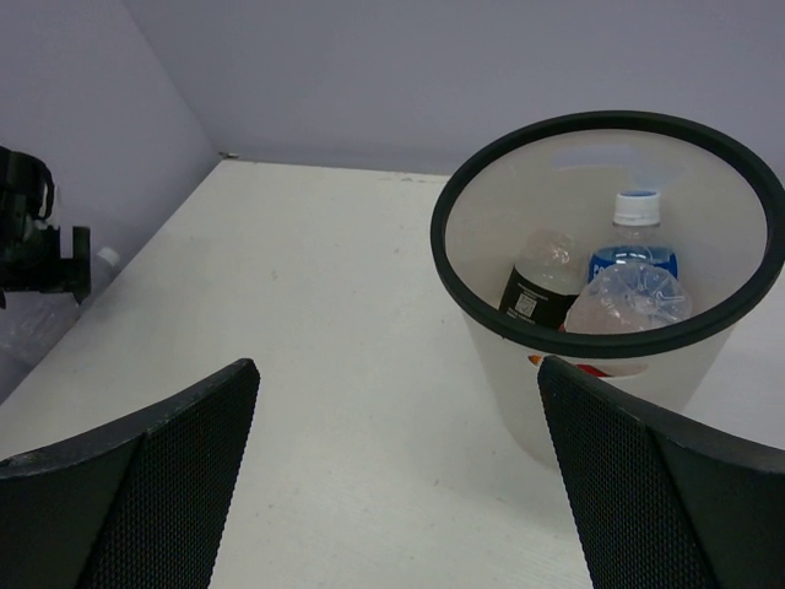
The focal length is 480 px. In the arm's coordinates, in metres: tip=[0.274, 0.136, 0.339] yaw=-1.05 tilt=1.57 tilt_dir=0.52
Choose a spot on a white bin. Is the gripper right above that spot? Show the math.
White bin: pixel (528, 183)
Going straight down, the gripper lands at: (507, 572)
Gap right in the picture ≈ 0.067 m
Gap up in the picture ≈ 0.222 m
Picture right, in the arm's axes = (cos(yaw), sin(yaw)) = (cos(-1.05), sin(-1.05)) = (0.498, -0.867)
Picture up, in the arm's axes = (-sin(yaw), cos(yaw)) = (0.867, 0.498)
Move = gap right × picture right + gap up × picture up = 0.067 × (0.498, -0.867) + 0.222 × (0.867, 0.498) = (0.226, 0.052) m
Goal = tip + move = (0.274, 0.136) + (0.226, 0.052) = (0.500, 0.188) m
Length of the move = √(0.226² + 0.052²) = 0.232 m
Lined up (within 0.02 m)? 0.232 ≥ 0.02, so no
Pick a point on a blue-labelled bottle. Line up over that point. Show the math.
Blue-labelled bottle: pixel (639, 242)
Going straight down, the gripper lands at: (507, 572)
Gap right in the picture ≈ 0.140 m
Gap up in the picture ≈ 0.182 m
Picture right, in the arm's axes = (cos(yaw), sin(yaw)) = (cos(-1.05), sin(-1.05)) = (0.498, -0.867)
Picture up, in the arm's axes = (-sin(yaw), cos(yaw)) = (0.867, 0.498)
Move = gap right × picture right + gap up × picture up = 0.140 × (0.498, -0.867) + 0.182 × (0.867, 0.498) = (0.228, -0.031) m
Goal = tip + move = (0.274, 0.136) + (0.228, -0.031) = (0.502, 0.105) m
Length of the move = √(0.228² + (-0.031)²) = 0.230 m
Already lined up (within 0.02 m)? 0.230 ≥ 0.02, so no
